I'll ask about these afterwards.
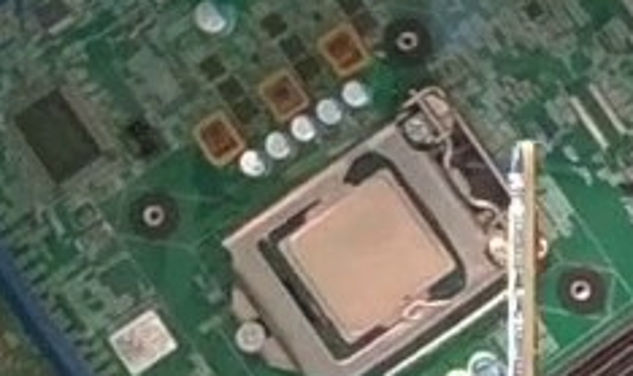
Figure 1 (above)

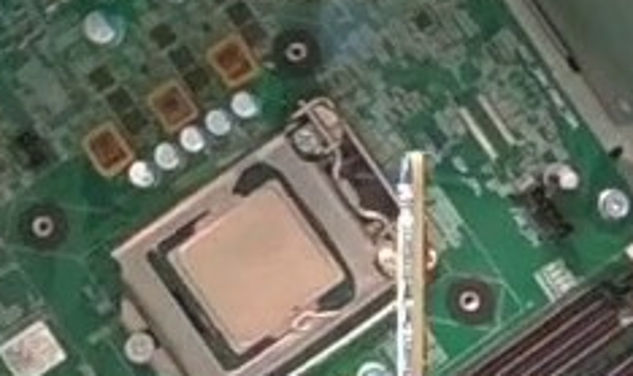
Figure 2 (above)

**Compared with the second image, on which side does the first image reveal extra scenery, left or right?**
Left

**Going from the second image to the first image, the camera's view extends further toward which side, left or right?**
Left

